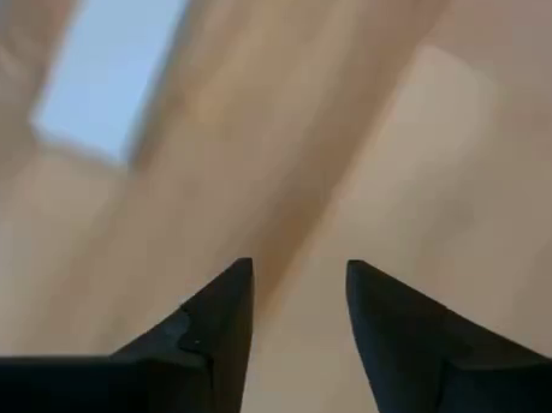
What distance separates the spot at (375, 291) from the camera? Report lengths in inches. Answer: around 3.3 inches
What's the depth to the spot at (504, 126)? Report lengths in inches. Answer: around 7.2 inches
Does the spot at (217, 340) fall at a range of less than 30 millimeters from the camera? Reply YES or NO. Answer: NO
